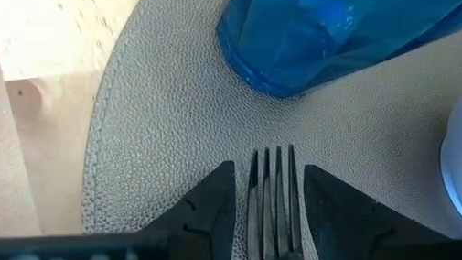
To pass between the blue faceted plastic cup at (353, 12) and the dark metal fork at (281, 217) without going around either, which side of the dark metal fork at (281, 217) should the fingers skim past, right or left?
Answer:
Right
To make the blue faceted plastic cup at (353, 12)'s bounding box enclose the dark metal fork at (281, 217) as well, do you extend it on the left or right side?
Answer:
Left
